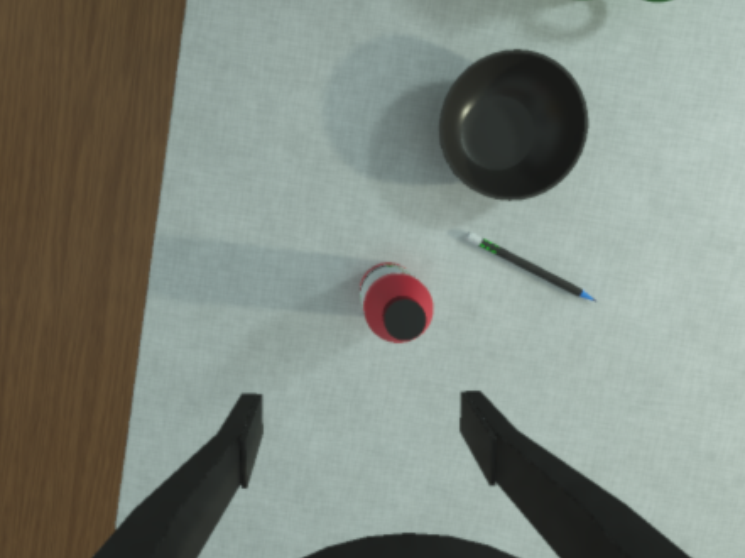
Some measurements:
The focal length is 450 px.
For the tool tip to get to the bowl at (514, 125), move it 15.4 centimetres to the right, 14.5 centimetres up and 25.6 centimetres forward.
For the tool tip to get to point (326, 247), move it 1.6 centimetres to the left, 3.4 centimetres up and 26.2 centimetres forward.
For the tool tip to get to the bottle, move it 3.4 centimetres to the right, 0.6 centimetres up and 15.1 centimetres forward.
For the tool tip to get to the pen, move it 16.9 centimetres to the right, 1.8 centimetres up and 25.1 centimetres forward.
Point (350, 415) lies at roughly 44.1 centimetres from the camera.
